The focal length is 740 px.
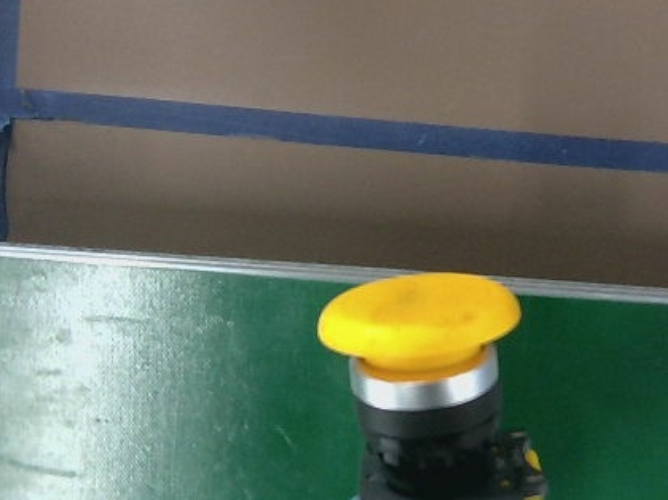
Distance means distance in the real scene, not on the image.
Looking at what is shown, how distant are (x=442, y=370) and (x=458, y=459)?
0.02 metres

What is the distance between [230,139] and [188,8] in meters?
0.04

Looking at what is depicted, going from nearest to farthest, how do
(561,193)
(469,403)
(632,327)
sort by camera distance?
(469,403) → (632,327) → (561,193)

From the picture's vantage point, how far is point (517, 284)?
0.634ft

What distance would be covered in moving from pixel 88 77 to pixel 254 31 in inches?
2.30

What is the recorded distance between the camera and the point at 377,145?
0.26 m

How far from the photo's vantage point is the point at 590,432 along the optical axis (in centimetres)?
18.9

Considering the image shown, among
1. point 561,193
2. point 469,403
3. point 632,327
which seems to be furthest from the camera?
point 561,193

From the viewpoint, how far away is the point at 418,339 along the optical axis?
139mm

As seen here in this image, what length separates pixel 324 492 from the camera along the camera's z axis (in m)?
0.19

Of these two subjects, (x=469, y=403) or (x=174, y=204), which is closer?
(x=469, y=403)

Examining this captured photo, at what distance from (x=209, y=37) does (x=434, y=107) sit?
7.9 cm

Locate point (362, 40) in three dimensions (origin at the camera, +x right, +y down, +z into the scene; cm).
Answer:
(1.0, -7.1, 25.4)

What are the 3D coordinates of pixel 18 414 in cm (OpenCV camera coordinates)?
(-8.2, 4.3, 19.8)

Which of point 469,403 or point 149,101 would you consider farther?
point 149,101

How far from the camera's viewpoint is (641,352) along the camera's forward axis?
18.6 cm

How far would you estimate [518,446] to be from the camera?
153 mm

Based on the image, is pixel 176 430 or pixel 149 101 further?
pixel 149 101

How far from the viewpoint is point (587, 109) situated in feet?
0.82

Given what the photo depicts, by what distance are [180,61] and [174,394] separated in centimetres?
12.0

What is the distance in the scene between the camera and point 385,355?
140 mm

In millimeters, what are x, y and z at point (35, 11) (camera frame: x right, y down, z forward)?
(-100, -80, 261)

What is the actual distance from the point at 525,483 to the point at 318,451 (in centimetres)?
6.5
